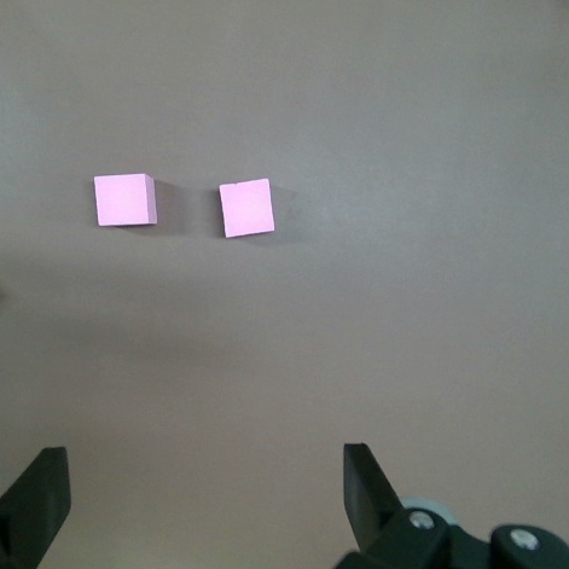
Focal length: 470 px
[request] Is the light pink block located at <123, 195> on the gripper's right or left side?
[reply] left
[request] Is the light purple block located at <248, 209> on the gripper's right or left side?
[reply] right
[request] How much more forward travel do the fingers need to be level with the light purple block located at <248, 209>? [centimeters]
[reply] 41.6cm
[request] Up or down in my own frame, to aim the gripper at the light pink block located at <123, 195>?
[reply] up
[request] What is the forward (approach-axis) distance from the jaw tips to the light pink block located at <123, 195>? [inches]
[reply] 16.2in
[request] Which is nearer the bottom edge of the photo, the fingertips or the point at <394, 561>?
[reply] the point at <394, 561>
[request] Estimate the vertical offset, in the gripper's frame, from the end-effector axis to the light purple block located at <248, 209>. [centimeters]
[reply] up 9.8cm
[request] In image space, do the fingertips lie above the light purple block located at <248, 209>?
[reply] no
